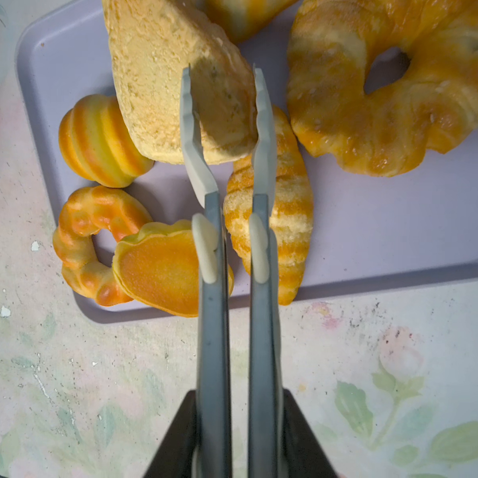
(1) In a horizontally mirrored copy of this shot, the tan triangular slice at (163, 35) sits on which side of the croissant at (457, 38), left or right?
Solution: right
(2) A point one quarter of the way from the croissant at (457, 38) toward the tan triangular slice at (163, 35) lies on which side of the croissant at (457, 38), right or left?
Solution: left
